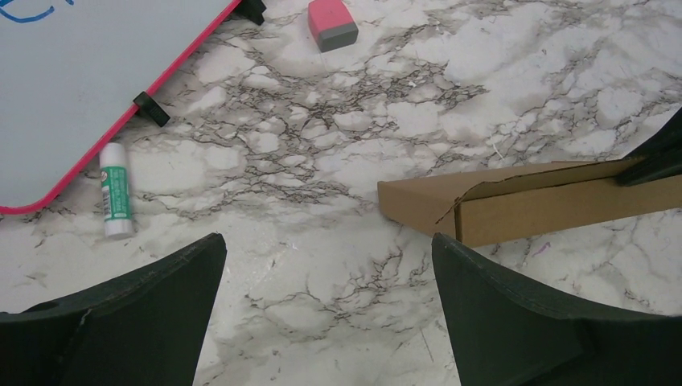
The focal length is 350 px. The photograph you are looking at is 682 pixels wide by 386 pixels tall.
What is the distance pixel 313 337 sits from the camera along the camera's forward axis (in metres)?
0.302

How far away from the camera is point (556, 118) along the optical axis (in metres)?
0.401

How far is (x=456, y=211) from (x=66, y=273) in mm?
312

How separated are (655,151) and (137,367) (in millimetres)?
263

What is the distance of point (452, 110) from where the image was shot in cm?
38.3

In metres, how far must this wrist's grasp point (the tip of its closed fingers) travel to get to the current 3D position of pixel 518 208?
0.125

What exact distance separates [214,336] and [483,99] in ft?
1.199

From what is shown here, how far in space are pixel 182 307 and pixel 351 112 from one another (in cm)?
28.9

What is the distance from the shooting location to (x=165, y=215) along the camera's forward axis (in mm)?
309

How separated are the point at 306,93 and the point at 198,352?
0.289 m

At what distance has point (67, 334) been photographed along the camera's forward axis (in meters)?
0.063

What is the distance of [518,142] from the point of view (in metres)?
0.385

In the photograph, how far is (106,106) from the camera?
290 millimetres

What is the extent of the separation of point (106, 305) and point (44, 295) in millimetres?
285

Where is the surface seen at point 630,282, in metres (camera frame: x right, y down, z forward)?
(0.300, 0.090, 0.361)

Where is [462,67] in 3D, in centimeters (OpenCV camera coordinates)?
(13.6, -14.9, 40.0)

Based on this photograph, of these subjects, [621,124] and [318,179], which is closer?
[318,179]

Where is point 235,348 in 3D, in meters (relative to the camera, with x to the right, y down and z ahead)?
(-0.091, 0.127, 0.290)

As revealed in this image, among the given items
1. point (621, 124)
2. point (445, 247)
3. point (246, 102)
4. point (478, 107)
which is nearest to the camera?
point (445, 247)

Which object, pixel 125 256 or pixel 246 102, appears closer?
pixel 125 256

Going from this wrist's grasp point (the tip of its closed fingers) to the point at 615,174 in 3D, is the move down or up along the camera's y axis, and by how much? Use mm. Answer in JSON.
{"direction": "up", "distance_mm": 33}

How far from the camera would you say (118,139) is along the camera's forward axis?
32.0 cm

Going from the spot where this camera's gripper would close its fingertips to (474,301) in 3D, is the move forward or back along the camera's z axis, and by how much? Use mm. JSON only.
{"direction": "back", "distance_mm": 46}

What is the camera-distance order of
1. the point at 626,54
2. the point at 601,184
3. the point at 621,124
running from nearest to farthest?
the point at 601,184, the point at 621,124, the point at 626,54

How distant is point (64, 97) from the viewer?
0.268 metres

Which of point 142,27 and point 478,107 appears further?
point 478,107

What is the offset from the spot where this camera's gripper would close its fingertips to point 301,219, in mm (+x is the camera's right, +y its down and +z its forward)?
(-33, 3, 177)
